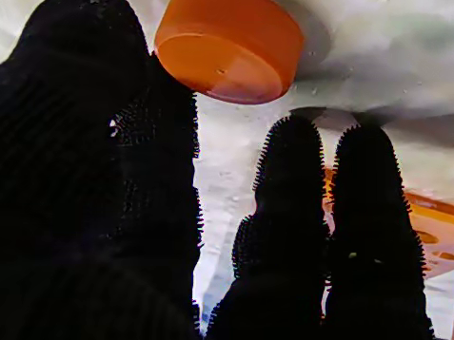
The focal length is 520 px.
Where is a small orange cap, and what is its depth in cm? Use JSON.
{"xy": [229, 37], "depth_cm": 11.2}
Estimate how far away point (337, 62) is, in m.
0.13
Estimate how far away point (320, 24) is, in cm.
12.0
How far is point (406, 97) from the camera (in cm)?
13.8
